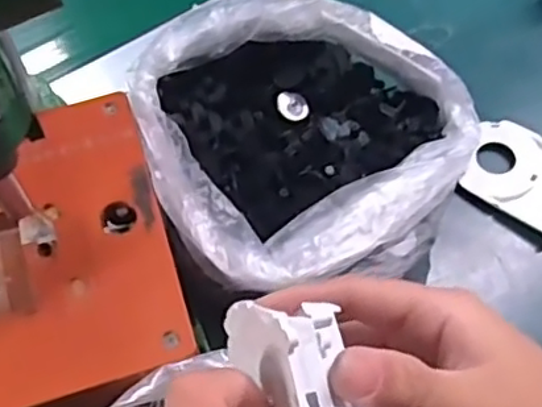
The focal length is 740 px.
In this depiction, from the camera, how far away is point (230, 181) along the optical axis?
1.407ft

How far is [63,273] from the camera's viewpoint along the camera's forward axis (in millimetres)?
346

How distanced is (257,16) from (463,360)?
252 millimetres

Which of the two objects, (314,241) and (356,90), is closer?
(314,241)

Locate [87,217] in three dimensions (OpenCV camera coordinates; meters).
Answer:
(-0.088, 0.007, 0.359)

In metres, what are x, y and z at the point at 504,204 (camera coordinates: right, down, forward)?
(0.135, 0.001, 0.431)

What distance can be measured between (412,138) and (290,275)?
13.0 cm

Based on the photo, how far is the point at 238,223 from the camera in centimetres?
37.7

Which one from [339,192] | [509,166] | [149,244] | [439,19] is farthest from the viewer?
[439,19]

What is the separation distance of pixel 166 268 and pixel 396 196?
127 mm

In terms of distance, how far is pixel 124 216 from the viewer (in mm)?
364

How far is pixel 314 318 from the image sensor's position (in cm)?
22.9

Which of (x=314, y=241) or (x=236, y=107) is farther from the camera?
(x=236, y=107)

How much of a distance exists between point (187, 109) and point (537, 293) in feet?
0.74

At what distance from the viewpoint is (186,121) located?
43.6 centimetres

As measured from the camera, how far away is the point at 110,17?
44.54 inches

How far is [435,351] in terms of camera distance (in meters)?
0.26

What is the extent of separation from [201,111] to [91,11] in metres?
0.76

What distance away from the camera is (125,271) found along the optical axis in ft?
1.14

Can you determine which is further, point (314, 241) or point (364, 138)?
point (364, 138)

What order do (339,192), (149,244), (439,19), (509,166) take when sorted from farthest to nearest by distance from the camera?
1. (439,19)
2. (509,166)
3. (339,192)
4. (149,244)

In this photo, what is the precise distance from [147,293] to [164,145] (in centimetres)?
9.0

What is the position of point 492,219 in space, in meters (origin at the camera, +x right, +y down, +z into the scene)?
(0.129, 0.009, 0.431)
